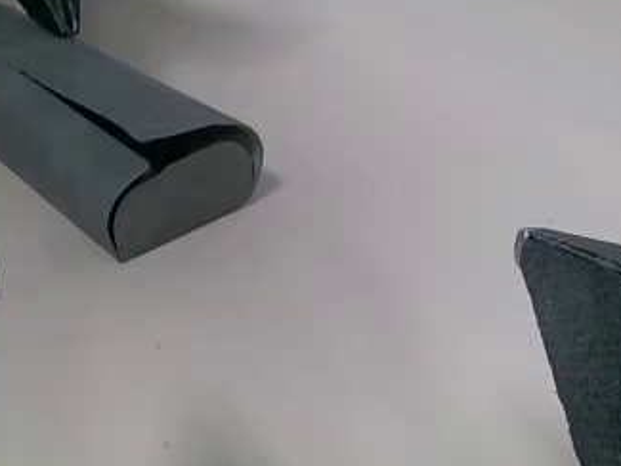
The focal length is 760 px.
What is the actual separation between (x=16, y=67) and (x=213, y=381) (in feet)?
0.473

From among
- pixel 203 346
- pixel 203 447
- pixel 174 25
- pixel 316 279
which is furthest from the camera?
pixel 174 25

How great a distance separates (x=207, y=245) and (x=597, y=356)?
0.161 m

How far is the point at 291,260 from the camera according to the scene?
0.770 ft

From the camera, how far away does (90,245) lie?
230mm

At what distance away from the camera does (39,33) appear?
284 millimetres

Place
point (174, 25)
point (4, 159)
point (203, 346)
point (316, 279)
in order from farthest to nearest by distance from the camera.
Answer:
point (174, 25)
point (4, 159)
point (316, 279)
point (203, 346)

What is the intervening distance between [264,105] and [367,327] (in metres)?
0.135

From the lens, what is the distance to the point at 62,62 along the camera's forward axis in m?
0.264

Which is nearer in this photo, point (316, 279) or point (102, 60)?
point (316, 279)

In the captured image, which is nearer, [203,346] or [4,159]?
[203,346]

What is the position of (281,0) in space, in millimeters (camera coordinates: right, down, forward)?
(-17, -135, 438)

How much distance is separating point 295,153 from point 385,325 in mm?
96

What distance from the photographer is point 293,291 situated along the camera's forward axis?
0.731 ft

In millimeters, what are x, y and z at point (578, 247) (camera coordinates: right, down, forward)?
(31, 2, 96)

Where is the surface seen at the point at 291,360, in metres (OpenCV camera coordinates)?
(-0.005, 0.033, 0.198)

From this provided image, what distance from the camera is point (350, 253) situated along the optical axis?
0.241 m

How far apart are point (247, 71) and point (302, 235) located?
127 millimetres

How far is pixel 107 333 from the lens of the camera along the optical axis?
19.9cm

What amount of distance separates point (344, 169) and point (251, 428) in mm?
128

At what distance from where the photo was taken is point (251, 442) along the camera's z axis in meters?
0.174

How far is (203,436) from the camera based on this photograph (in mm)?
174

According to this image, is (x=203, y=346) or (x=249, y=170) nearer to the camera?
(x=203, y=346)
